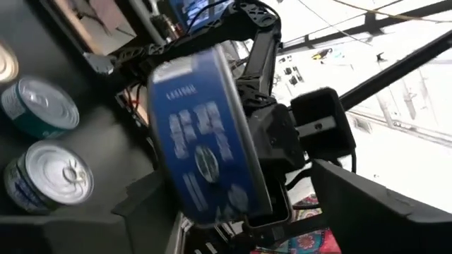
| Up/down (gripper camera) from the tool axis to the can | up |
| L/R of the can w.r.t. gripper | left |
